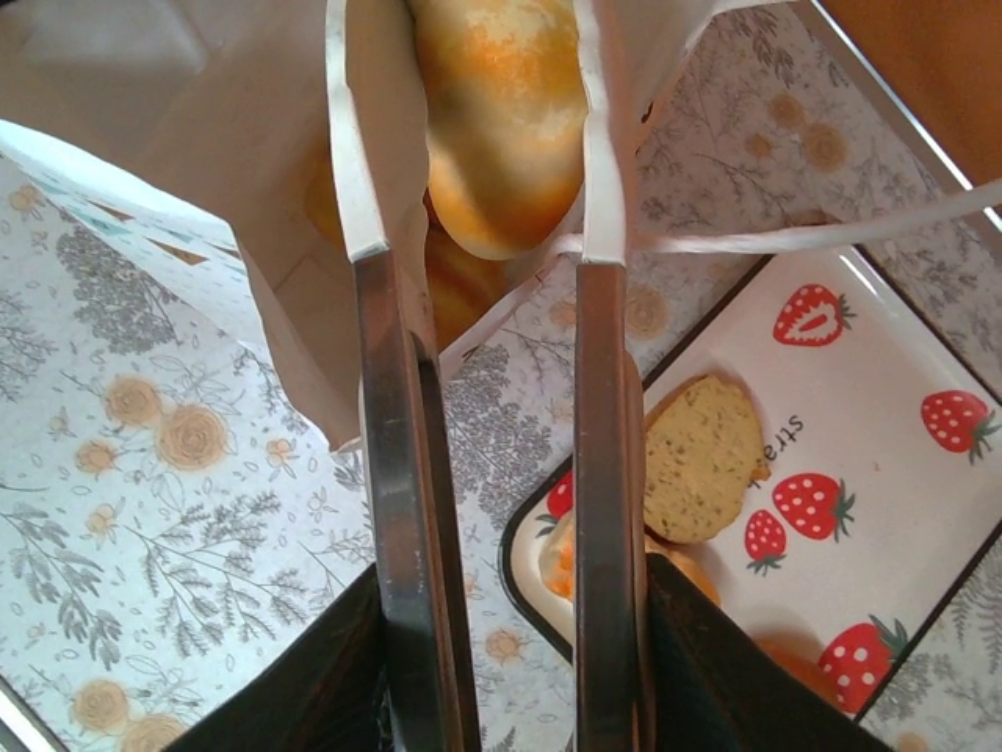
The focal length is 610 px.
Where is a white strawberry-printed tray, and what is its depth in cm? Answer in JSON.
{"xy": [847, 549], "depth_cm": 43.0}
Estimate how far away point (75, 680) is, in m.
0.35
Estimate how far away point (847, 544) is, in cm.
43.1
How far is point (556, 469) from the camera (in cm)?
38.9
